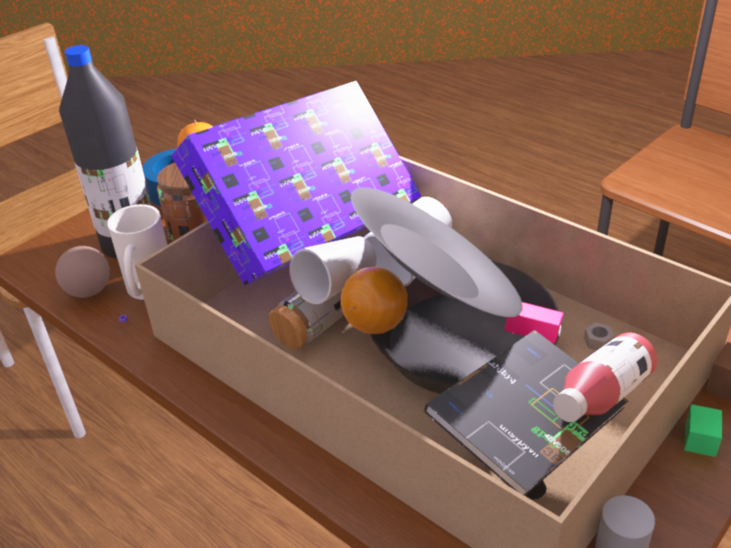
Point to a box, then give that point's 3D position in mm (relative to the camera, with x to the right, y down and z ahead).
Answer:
[290, 176], at (-96, -125, 1062)

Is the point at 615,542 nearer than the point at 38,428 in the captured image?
Yes

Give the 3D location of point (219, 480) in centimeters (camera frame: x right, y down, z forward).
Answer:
(-34.4, 48.9, 196.0)

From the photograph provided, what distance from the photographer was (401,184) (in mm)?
1169

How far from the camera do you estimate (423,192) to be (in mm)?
1206

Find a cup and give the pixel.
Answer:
(336, 264)

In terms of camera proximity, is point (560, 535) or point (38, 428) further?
point (38, 428)

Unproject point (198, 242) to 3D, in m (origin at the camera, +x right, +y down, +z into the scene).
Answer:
(-0.220, -0.042, 1.097)

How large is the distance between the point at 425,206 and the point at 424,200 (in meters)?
0.016

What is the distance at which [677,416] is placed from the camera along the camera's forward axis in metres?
0.939

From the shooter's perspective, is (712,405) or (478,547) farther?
(712,405)

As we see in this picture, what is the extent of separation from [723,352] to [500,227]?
328mm

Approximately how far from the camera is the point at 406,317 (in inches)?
43.34

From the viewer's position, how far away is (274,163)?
1055 mm

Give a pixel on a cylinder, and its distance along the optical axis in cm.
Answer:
(625, 523), 78.4 cm

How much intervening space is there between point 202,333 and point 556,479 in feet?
1.454

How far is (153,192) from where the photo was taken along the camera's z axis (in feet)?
4.402

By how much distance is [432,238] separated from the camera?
1042 mm

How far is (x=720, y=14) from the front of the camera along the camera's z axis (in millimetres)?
2034

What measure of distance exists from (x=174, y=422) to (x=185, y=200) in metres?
1.057

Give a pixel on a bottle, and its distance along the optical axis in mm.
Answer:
(100, 143), 1126 mm
